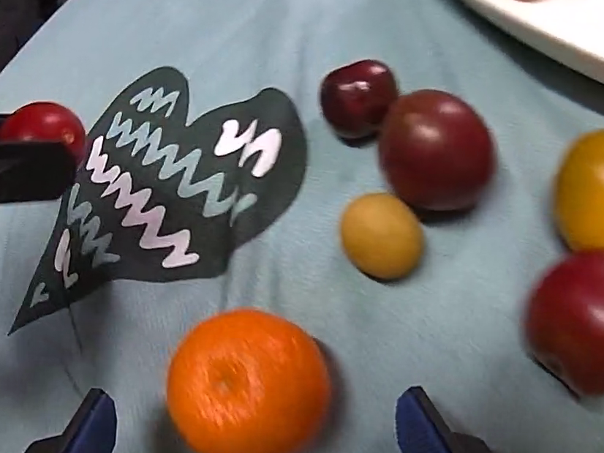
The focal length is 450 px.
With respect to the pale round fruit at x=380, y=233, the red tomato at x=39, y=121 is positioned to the left in the frame.
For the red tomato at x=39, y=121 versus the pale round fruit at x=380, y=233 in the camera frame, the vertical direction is up.
